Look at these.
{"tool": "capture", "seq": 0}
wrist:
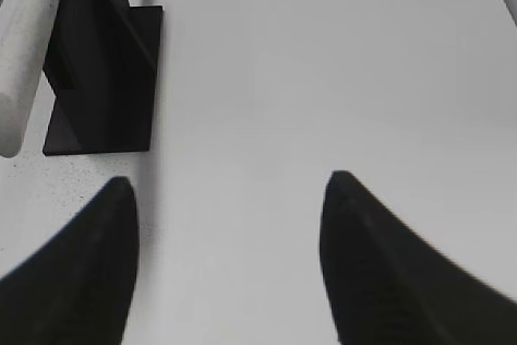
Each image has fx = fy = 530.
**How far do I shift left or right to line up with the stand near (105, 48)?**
left: 0.087 metres

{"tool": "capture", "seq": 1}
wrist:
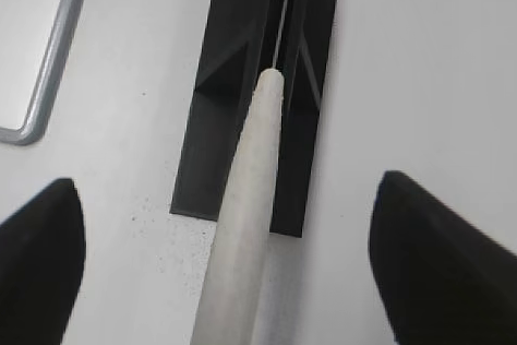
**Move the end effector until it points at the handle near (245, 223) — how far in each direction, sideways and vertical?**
right: 0.005 metres; down: 0.036 metres

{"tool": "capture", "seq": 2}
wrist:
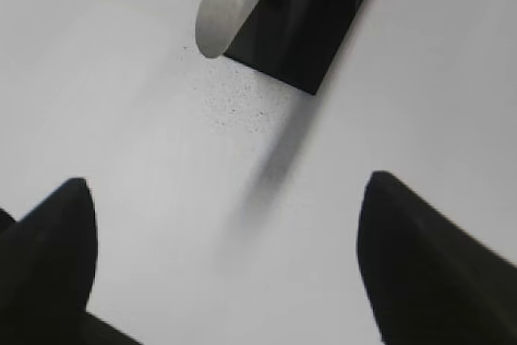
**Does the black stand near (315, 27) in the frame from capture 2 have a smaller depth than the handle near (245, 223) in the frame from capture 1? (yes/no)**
no

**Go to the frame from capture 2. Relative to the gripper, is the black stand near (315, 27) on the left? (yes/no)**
no

